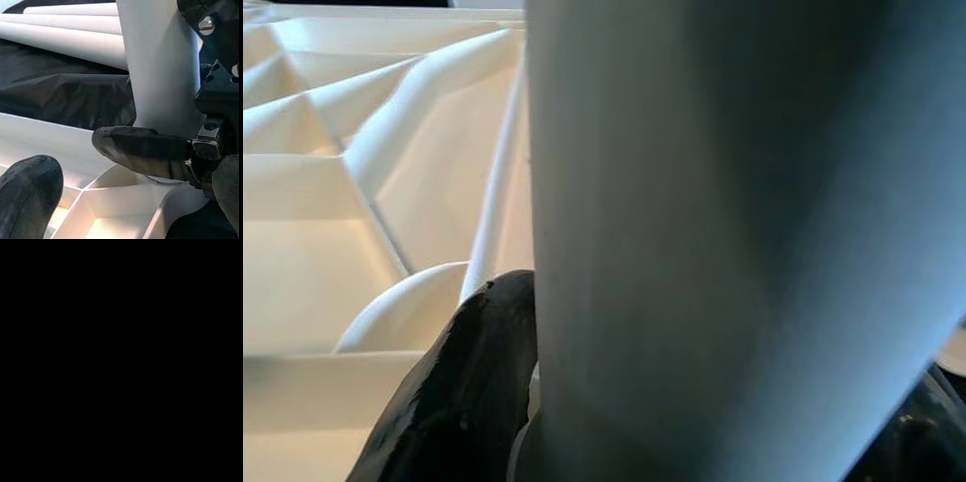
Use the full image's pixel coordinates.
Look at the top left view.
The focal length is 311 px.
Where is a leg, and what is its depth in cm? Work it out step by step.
Pixel: (152, 48)
Opposite edges: (124, 48), (197, 45)
Size in the image = sqrt((197 - 124)**2 + (48 - 45)**2) = 73 px
True size ~ 3.2 cm
Distance from the camera = focal length * true size / size in the image = 311 * 3.2 / 73 = 13.6 cm
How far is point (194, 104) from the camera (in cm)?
14.6
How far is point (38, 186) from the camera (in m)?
0.082
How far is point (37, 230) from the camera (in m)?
0.080
